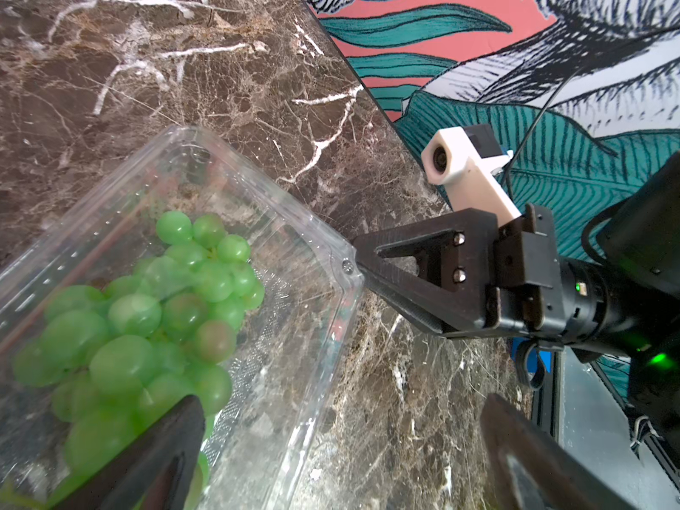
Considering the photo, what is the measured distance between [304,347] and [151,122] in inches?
7.11

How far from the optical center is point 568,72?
1.006 ft

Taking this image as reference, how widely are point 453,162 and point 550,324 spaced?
10.2 cm

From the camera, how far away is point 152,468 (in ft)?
0.241

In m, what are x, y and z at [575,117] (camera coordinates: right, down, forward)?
(0.270, -0.148, 0.325)

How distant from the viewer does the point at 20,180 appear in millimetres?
146

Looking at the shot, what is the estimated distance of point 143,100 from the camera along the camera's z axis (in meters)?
0.193

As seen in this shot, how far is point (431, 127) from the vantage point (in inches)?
16.33

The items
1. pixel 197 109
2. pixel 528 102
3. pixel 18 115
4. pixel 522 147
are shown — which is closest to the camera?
pixel 18 115

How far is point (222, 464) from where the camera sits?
16.4cm

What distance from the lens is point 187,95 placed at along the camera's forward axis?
21.2 centimetres

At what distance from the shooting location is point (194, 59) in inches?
8.82

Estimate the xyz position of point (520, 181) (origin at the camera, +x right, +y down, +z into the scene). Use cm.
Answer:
(25.0, -9.6, 39.6)

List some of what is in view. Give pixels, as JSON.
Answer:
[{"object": "clear container", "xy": [290, 246]}]

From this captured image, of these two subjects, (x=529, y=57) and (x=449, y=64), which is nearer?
(x=529, y=57)

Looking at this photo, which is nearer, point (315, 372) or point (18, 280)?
point (18, 280)

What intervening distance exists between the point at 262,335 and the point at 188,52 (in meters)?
0.215

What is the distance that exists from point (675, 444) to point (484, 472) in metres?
0.177
